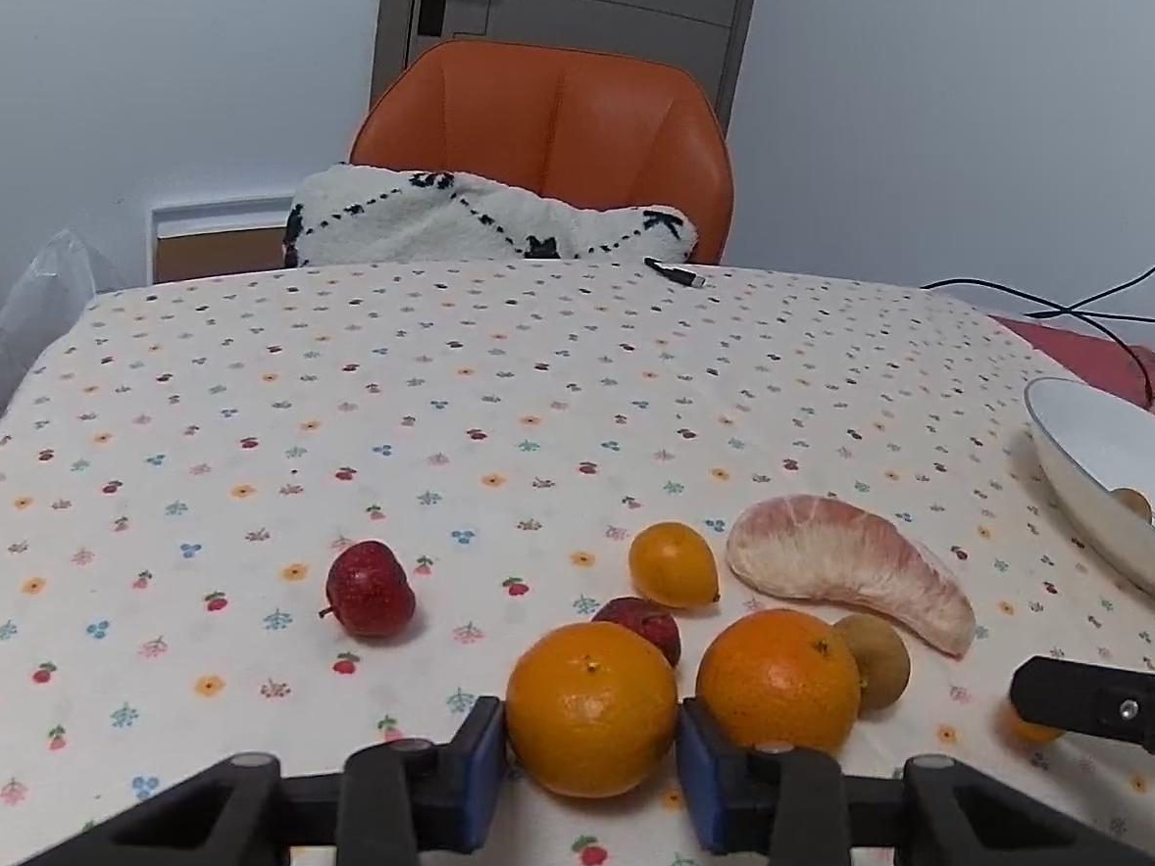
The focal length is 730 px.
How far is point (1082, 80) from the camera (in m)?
0.776
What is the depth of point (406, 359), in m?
0.327
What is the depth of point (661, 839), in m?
0.159
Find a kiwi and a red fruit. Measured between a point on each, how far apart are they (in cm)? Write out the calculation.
Kiwi: at (878, 649), depth ≈ 18.8 cm
Red fruit: at (371, 597), depth ≈ 18.3 cm
Difference in the image plane ≈ 13.6 cm
Depth difference = 18.8 - 18.3 = 0.5 cm
Total distance = √(difference in the image plane² + depth difference²) = √(13.6² + 0.5²) = 13.6 cm
